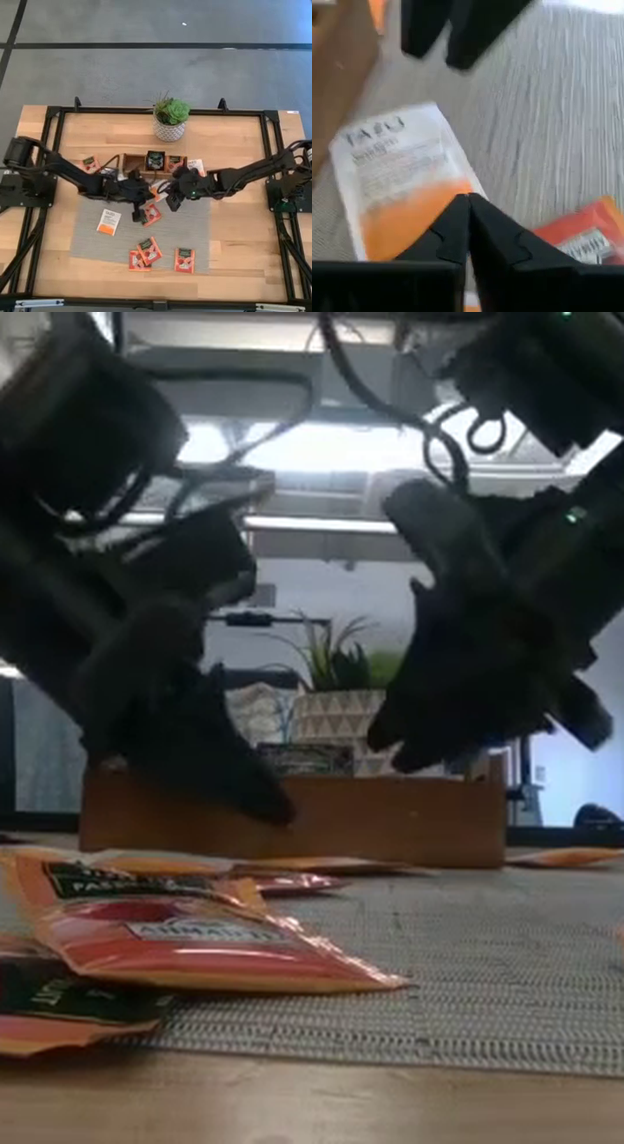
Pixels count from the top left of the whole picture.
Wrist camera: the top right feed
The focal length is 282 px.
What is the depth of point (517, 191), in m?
0.14
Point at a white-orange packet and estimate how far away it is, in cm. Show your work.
Pixel: (397, 173)
Edge pixels: (344, 206), (460, 145)
Size in pixels = √((460 − 344)² + (206 − 145)²) = 131 px
True size ≈ 6.8 cm
Depth = focal length × true size / size in pixels = 282 × 6.8 / 131 = 14.6 cm
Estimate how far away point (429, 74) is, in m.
0.18
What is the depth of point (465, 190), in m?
0.14
